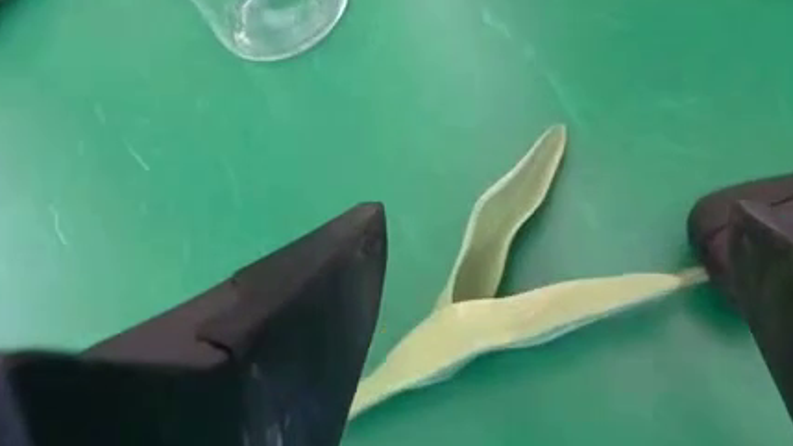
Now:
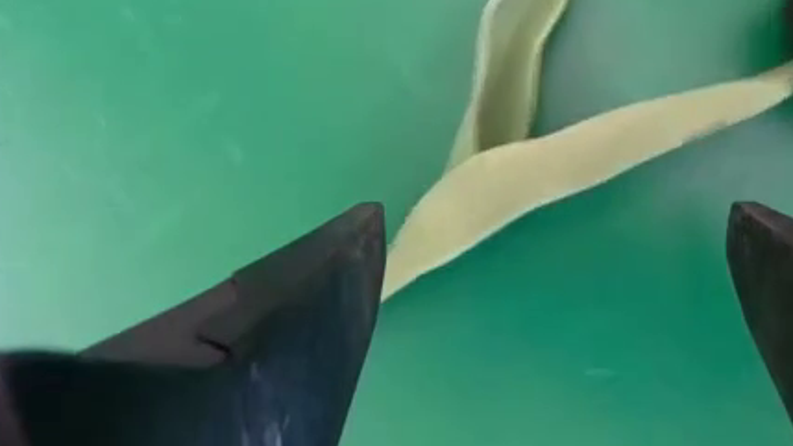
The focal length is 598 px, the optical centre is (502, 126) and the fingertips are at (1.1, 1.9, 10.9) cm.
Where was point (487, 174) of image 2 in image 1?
[458, 319]
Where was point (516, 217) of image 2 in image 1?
[479, 353]
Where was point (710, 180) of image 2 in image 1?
[635, 355]
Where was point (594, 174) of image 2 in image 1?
[534, 327]
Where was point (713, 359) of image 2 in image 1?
out of view
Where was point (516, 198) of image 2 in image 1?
[480, 338]
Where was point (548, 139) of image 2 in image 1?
[508, 299]
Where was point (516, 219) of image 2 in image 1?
[479, 355]
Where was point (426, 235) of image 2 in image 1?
[408, 357]
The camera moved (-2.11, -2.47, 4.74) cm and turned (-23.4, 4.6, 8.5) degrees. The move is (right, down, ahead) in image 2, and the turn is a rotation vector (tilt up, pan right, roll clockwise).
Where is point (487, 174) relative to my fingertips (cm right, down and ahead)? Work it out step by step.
In image 1: (458, 319)
Lens distortion: small
Without the rotation = (458, 319) rotated by (23.4, -4.6, -8.5) degrees = (422, 77)
Shift in y = 77 - 174 = -97 px
Pixels from centre = 77 - 126 = -49 px
Depth = (focal length * move down - pixels from centre * move ahead) / shift = (598 * (-2.47) - (-49) * 4.74) / (-97) = (-1477.06 - (-232.26)) / (-97) = -1244.8 / (-97) = 12.8 cm
Right of the camera = (x - centre x) * depth / focal length = (487 - 502) * 12.8 / 598 = -0.3 cm
Down from the camera = (y - centre y) * depth / focal length = (174 - 126) * 12.8 / 598 = 1.0 cm
From the fingertips = (right, down, depth) - fingertips = (-0.3, 1.0, 12.8) - (1.1, 1.9, 10.9) = (-1.4, -0.9, 1.9) cm
If I closed now, would that point be between the fingertips? no
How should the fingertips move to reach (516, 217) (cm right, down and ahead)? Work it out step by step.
In image 1: (479, 353)
Lens distortion: small
Without the rotation = (479, 353) rotated by (23.4, -4.6, -8.5) degrees = (448, 104)
Shift in y = 104 - 217 = -113 px
Pixels from centre = 104 - 126 = -22 px
Depth = (focal length * move down - pixels from centre * move ahead) / shift = (598 * (-2.47) - (-22) * 4.74) / (-113) = (-1477.06 - (-104.28)) / (-113) = -1372.78 / (-113) = 12.1 cm
Right of the camera = (x - centre x) * depth / focal length = (516 - 502) * 12.1 / 598 = 0.3 cm
Down from the camera = (y - centre y) * depth / focal length = (217 - 126) * 12.1 / 598 = 1.8 cm
From the fingertips = (right, down, depth) - fingertips = (0.3, 1.8, 12.1) - (1.1, 1.9, 10.9) = (-0.8, -0.1, 1.2) cm
If I closed now, would that point be between the fingertips? maybe
